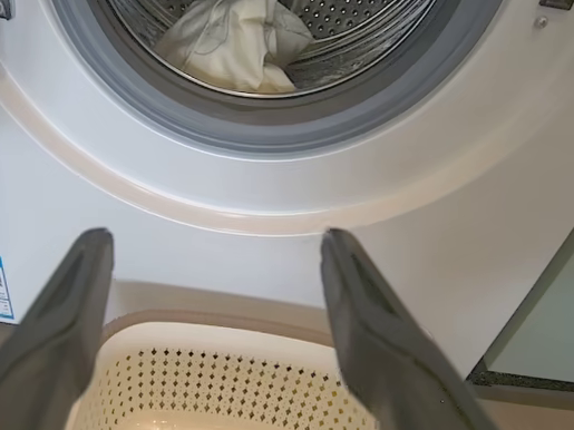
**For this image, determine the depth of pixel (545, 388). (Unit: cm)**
70

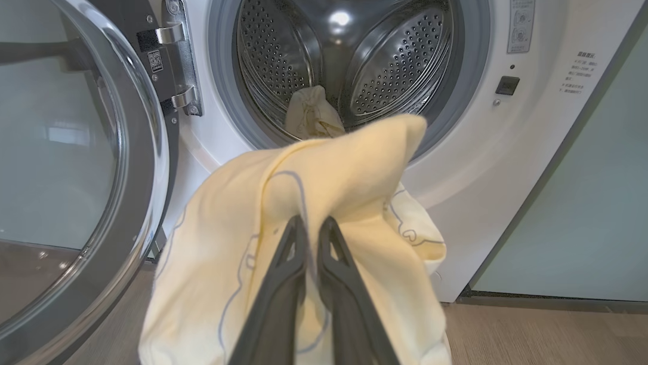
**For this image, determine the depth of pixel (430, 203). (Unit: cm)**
46

